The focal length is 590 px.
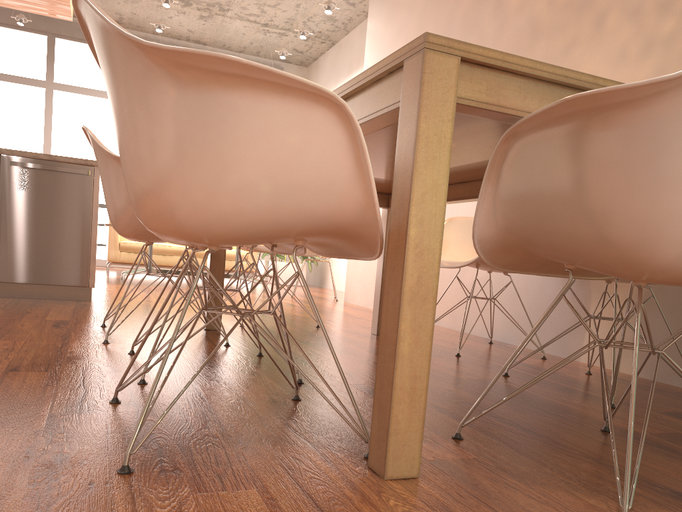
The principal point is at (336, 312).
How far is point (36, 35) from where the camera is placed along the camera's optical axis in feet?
26.0

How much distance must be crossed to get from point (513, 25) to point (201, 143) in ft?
10.3

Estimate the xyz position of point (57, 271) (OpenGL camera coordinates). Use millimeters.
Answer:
(-1759, 261, -3704)

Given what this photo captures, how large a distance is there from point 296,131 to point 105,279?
5630mm

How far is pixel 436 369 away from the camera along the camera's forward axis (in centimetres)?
235

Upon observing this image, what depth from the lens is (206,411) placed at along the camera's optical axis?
1.47 m

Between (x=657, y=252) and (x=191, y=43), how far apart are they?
353 inches

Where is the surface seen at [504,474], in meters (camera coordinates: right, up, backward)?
(0.34, -0.33, -1.19)

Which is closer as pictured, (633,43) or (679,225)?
(679,225)

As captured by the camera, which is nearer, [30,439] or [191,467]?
[191,467]

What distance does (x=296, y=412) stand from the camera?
5.02 feet

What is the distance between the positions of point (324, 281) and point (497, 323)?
4.87m

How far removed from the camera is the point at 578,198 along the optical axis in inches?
42.9

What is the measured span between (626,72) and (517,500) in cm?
245

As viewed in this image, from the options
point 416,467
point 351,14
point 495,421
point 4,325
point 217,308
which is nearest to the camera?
point 416,467

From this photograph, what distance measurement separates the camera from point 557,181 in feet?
3.68

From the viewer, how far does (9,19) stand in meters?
7.75

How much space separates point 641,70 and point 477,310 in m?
1.59

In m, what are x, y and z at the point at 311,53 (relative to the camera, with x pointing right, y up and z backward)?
(-0.37, 3.84, -8.67)

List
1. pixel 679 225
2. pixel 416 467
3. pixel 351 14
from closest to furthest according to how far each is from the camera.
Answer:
pixel 679 225
pixel 416 467
pixel 351 14

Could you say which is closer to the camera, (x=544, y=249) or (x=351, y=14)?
(x=544, y=249)

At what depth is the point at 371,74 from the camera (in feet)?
4.03

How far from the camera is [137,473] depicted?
1.04 m
